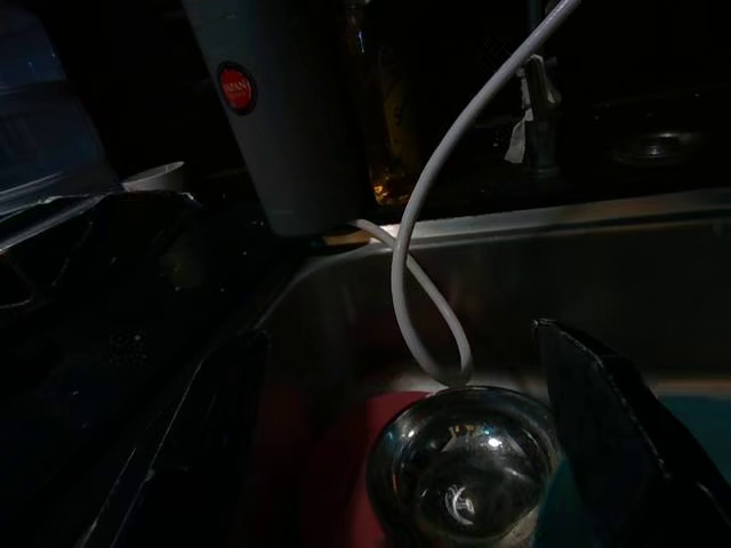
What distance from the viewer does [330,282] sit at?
1.346 feet

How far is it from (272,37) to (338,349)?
274 millimetres

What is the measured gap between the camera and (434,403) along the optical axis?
39.0 cm

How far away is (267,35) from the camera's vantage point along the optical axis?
1.164 ft

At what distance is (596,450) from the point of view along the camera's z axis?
79 millimetres

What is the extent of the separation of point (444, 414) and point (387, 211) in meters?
0.20

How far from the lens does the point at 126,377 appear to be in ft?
0.85

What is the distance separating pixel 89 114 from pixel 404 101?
39.1 centimetres

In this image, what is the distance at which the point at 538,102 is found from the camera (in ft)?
1.25

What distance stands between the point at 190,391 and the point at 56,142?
58.8 cm

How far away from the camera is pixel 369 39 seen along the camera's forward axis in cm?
40.1

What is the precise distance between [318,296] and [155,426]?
0.34 meters

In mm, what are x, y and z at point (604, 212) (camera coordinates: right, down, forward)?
(180, -40, 343)

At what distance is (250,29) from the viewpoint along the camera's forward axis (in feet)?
1.15

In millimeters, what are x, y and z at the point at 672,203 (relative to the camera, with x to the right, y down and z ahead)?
(224, -46, 334)

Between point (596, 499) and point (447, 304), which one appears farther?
point (447, 304)

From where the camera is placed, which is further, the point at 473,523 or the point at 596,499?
the point at 473,523

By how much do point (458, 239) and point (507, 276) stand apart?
0.05 metres

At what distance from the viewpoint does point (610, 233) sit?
34.2cm

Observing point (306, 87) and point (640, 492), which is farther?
point (306, 87)

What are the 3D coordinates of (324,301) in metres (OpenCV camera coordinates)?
(-0.035, 0.031, 0.412)
